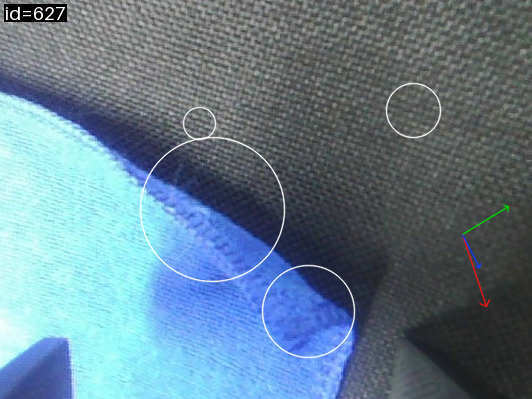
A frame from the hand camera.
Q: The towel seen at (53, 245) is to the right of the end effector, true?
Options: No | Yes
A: No
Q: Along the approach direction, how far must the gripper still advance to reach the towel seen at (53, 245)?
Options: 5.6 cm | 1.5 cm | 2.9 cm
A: 2.9 cm
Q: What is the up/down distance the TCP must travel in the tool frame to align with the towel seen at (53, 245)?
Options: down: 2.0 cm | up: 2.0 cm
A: up: 2.0 cm
